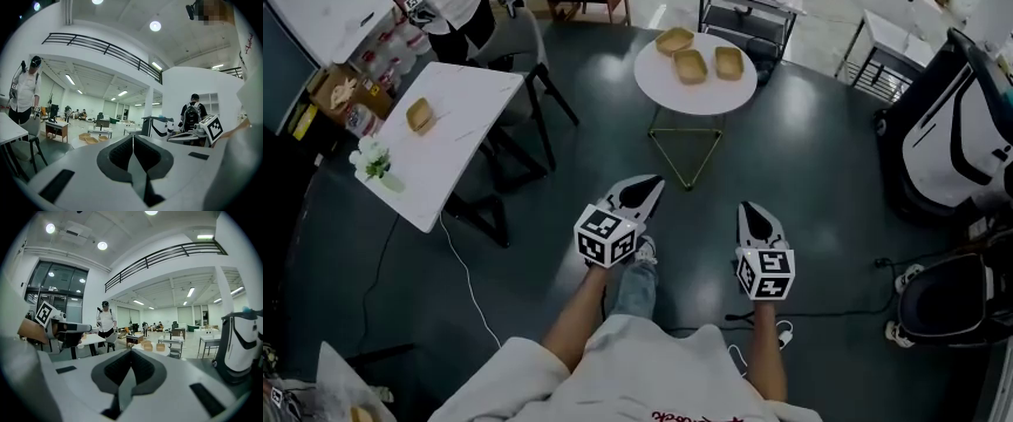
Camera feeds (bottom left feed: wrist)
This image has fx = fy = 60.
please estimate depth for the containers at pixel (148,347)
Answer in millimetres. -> It's 822 mm away.
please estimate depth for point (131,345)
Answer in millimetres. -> It's 2713 mm away.
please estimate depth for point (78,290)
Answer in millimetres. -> It's 2866 mm away.
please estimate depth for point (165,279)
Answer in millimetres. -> It's 2079 mm away.
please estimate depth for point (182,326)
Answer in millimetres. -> It's 4773 mm away.
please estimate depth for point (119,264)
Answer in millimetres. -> It's 3219 mm away.
